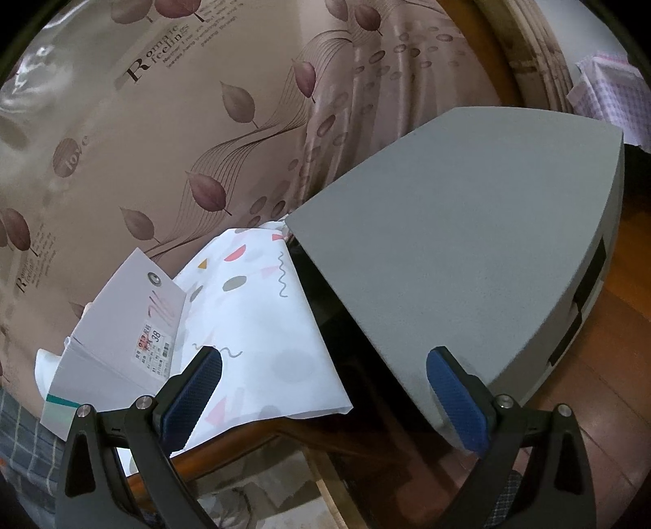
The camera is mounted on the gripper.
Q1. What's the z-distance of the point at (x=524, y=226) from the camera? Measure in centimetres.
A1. around 14.6 centimetres

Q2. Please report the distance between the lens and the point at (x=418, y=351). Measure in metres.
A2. around 0.140 metres

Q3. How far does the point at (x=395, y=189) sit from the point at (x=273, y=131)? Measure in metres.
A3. around 0.263 metres

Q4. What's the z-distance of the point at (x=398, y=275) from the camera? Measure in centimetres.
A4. around 19.4 centimetres

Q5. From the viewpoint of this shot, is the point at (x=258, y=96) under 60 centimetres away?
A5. yep

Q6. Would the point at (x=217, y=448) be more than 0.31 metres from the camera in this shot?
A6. nope

